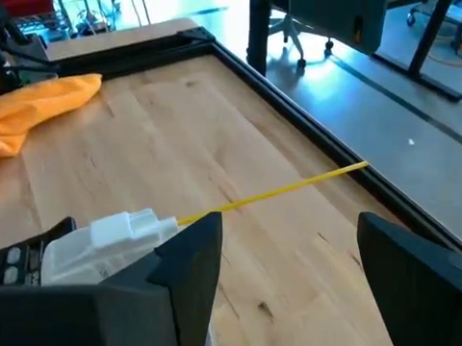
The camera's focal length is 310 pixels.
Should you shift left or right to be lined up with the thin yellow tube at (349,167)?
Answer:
To bring the tool in line with the thin yellow tube at (349,167), nudge it right.
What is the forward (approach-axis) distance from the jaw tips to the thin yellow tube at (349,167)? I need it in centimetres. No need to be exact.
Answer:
To be level with the thin yellow tube at (349,167), the gripper must still advance 30 cm.
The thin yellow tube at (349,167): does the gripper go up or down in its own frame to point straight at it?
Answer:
To aim directly at the thin yellow tube at (349,167), the end effector must shift, in its own frame, down.
